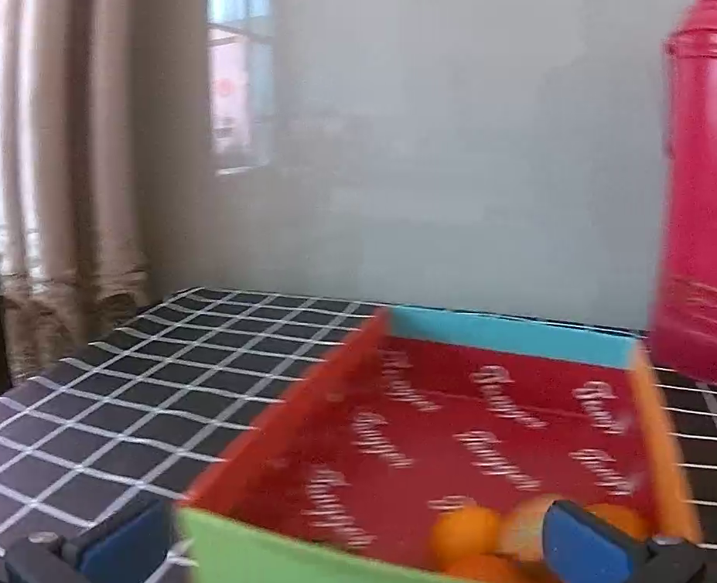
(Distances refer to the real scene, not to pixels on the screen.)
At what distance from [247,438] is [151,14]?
2.056ft

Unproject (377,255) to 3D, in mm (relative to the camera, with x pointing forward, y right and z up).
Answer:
(616, 20, 38)

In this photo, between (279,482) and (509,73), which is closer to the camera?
(279,482)

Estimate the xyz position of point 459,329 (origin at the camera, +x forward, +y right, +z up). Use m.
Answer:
(0.364, 0.064, -0.023)

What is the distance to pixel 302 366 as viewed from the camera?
16.87 inches

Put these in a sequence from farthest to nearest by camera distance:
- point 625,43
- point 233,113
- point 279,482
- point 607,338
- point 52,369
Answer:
point 233,113 > point 625,43 > point 52,369 > point 607,338 > point 279,482

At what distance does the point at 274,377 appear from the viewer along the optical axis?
0.407m

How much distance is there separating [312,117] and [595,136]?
29.3 centimetres

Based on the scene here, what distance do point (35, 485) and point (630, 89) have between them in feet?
1.908

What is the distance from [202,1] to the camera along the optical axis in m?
0.612

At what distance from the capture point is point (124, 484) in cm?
27.2

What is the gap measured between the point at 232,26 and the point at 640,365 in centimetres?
55.6

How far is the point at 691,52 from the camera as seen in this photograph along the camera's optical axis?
372 mm

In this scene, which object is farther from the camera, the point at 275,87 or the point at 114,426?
the point at 275,87

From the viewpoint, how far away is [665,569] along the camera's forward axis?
0.075m

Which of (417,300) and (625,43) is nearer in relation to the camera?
(625,43)

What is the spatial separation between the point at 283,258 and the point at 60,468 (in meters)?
0.399

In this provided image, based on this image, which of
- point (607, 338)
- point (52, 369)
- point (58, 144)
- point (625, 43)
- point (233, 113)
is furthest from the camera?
point (233, 113)

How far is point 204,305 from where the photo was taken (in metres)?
0.580

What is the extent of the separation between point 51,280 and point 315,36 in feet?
1.264

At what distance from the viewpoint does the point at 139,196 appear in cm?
69.4

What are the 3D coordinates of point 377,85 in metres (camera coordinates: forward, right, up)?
(0.577, 0.019, 0.216)

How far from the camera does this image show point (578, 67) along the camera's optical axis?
0.509 m
